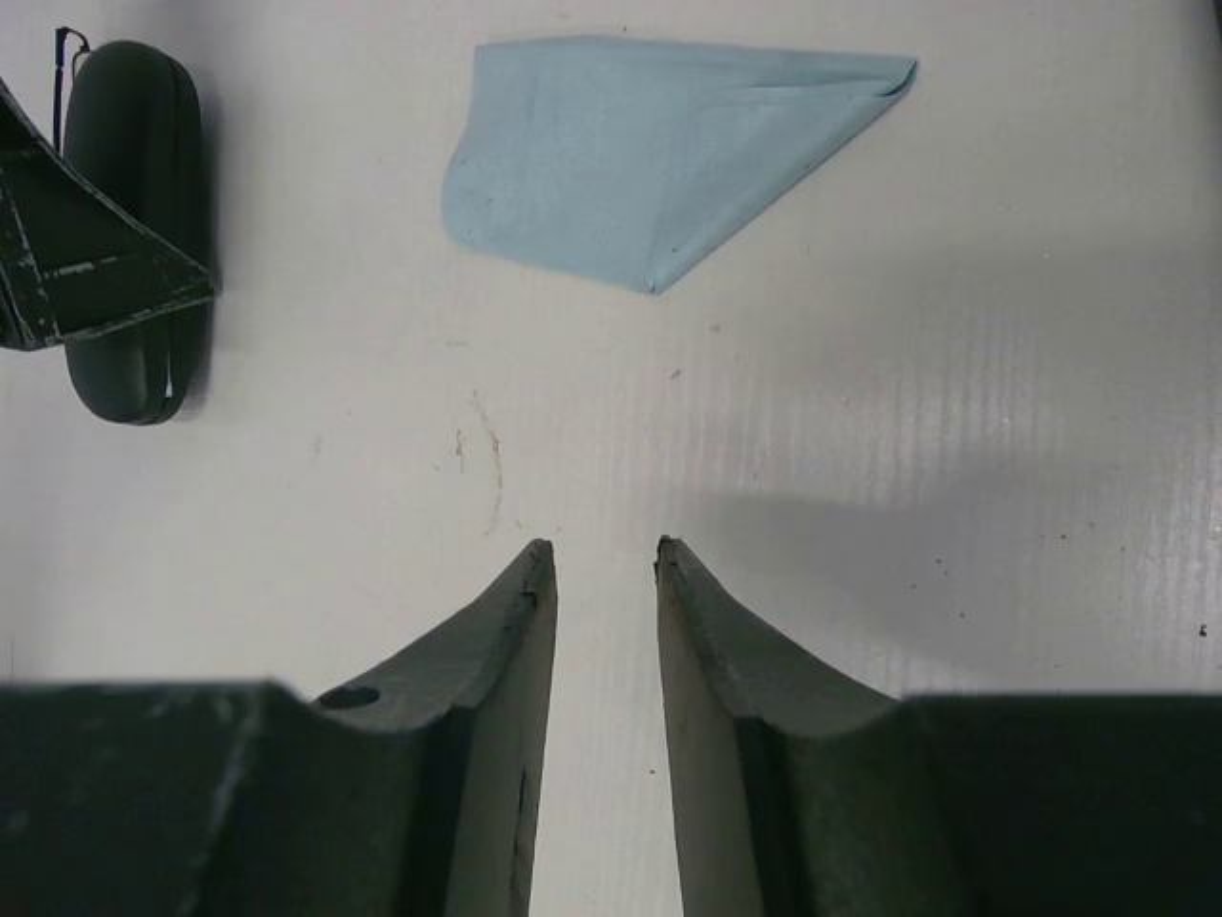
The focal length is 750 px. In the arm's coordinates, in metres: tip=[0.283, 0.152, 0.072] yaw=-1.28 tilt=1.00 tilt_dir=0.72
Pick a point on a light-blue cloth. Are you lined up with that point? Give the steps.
Light-blue cloth: at (613, 157)
Going straight down, the gripper lands at: (731, 531)
Error right in the picture ≈ -0.035 m
Error up in the picture ≈ 0.106 m
Picture right, in the arm's axes = (cos(yaw), sin(yaw)) = (cos(-1.28), sin(-1.28)) = (0.287, -0.958)
Picture up, in the arm's axes = (-sin(yaw), cos(yaw)) = (0.958, 0.287)
Move = error right · picture right + error up · picture up = -0.035 · (0.287, -0.958) + 0.106 · (0.958, 0.287) = (0.092, 0.064) m
New position = tip + move = (0.283, 0.152) + (0.092, 0.064) = (0.375, 0.216) m
Length of the move = √(0.092² + 0.064²) = 0.112 m
Lined up (within 0.02 m)? 0.112 ≥ 0.02, so no
